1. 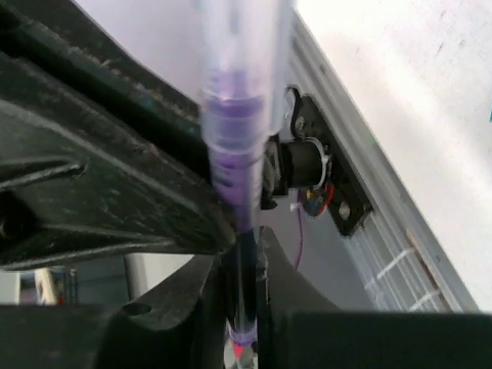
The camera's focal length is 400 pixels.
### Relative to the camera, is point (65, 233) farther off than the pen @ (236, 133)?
yes

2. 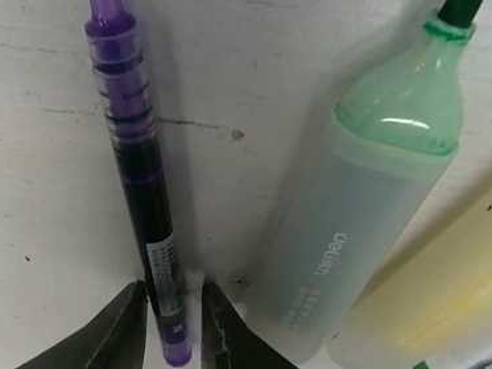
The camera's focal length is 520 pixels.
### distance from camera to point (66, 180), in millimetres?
122

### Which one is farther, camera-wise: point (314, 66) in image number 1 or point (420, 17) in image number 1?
point (314, 66) in image number 1

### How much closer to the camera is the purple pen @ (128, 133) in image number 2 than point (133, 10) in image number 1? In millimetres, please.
515

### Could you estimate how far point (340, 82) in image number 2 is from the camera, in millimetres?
100

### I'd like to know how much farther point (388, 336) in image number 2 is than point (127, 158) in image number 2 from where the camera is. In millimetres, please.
27

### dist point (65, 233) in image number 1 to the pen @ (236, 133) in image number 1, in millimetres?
67

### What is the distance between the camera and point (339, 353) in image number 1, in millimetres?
32

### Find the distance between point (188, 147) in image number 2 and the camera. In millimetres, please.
113

